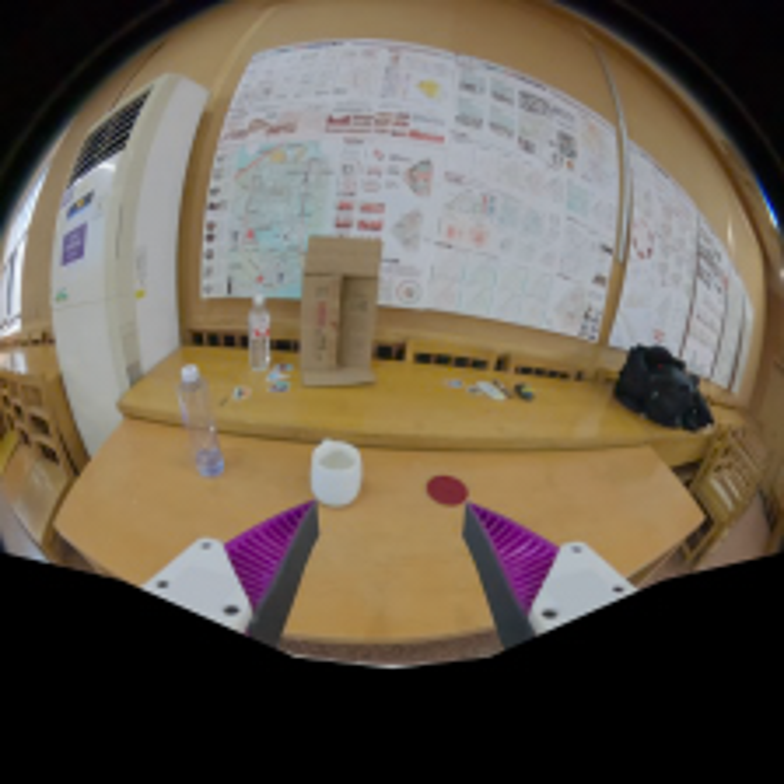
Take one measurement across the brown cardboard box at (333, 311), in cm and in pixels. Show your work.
Actual size ~ 21.7 cm
Endpoints: (302, 311), (376, 311)
Size in pixels = 376 - 302 = 74 px
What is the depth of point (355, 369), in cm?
95.9
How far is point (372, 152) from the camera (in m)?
0.787
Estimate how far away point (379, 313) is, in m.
1.068
